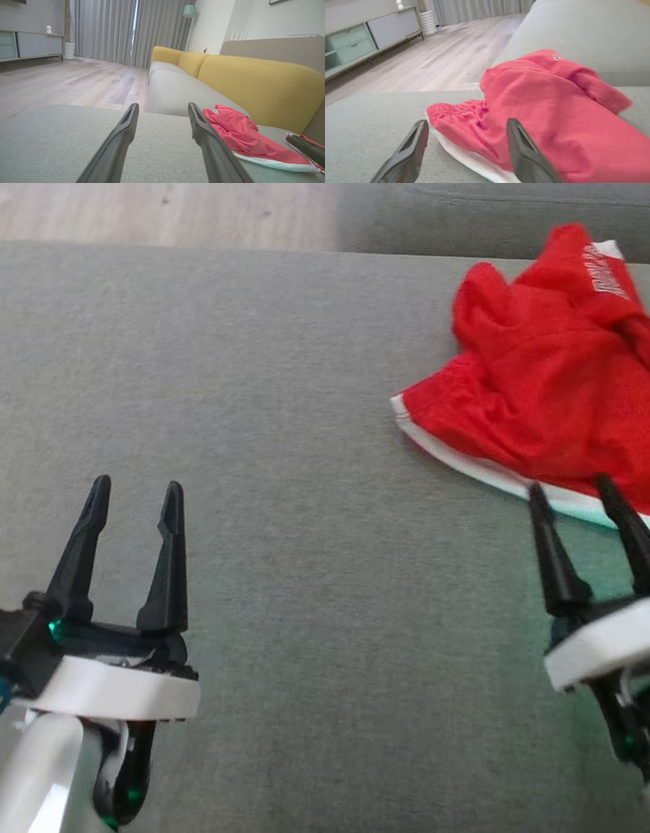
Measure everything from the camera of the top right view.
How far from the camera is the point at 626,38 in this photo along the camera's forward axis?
515 mm

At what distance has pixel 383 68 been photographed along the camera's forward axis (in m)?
2.06

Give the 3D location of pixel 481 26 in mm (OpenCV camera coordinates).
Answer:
(-97, -973, 3026)

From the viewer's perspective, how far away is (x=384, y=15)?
225.9 centimetres

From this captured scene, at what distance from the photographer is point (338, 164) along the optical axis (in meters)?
0.24

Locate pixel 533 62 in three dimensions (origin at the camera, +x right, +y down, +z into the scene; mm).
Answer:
(57, -35, 255)

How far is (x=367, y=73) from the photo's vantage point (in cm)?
198.2

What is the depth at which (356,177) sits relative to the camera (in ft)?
0.70

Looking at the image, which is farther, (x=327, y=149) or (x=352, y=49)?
(x=352, y=49)

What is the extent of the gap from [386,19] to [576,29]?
2324 mm

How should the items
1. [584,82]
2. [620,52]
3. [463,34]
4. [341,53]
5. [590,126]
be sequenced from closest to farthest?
1. [590,126]
2. [584,82]
3. [620,52]
4. [341,53]
5. [463,34]

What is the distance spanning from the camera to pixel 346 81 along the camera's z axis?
1923 mm

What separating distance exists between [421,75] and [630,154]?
1.63 m

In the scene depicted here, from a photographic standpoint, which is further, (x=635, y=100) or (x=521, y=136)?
(x=635, y=100)

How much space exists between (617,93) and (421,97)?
340 millimetres

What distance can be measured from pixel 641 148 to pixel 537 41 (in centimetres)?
50.9

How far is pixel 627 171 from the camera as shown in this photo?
0.474 feet

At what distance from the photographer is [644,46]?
0.47 metres

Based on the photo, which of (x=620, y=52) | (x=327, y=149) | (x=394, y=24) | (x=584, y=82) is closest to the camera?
(x=584, y=82)

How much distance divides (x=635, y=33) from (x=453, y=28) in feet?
10.24

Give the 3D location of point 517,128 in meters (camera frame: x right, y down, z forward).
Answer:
(0.015, 0.018, 0.094)

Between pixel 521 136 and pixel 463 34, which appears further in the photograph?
pixel 463 34

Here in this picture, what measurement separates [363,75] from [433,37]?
1.39m
